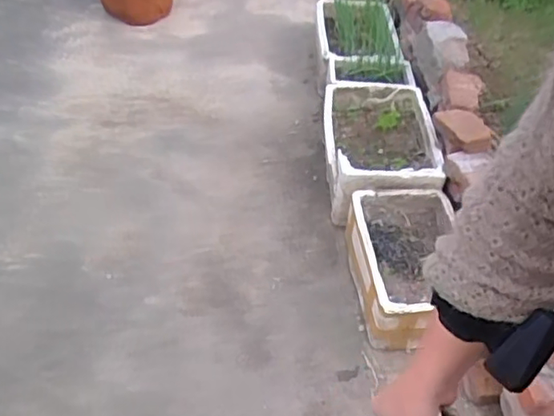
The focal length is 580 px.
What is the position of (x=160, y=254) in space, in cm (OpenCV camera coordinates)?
(-32.4, 13.1, 159.6)

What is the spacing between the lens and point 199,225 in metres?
1.705

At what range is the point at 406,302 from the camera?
4.675 feet

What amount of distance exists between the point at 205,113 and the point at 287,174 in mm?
380

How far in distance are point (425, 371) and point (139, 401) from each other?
949mm

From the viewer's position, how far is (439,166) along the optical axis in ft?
5.393

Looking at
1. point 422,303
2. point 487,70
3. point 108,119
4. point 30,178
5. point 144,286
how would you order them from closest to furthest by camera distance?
point 422,303
point 144,286
point 30,178
point 108,119
point 487,70

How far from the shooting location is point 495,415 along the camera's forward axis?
135.2 cm

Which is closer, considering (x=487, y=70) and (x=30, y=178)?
(x=30, y=178)

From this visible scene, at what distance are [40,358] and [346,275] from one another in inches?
32.18

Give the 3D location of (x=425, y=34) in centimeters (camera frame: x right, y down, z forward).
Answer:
(48.8, -57.1, 191.1)

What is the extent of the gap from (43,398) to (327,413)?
2.128 ft

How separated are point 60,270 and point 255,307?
0.532m

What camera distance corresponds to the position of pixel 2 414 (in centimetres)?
122.4

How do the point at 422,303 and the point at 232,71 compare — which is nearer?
the point at 422,303

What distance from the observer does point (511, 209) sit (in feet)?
1.410

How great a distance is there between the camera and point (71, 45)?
215.6 cm

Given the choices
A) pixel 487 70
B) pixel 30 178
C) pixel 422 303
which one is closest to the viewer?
pixel 422 303

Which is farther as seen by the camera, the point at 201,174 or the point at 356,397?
the point at 201,174

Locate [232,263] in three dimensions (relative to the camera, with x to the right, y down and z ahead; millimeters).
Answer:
(-125, 158, 1627)

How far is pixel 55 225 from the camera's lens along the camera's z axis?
1627mm

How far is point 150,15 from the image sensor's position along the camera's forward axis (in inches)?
98.73

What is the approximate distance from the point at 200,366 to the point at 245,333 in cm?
14.6
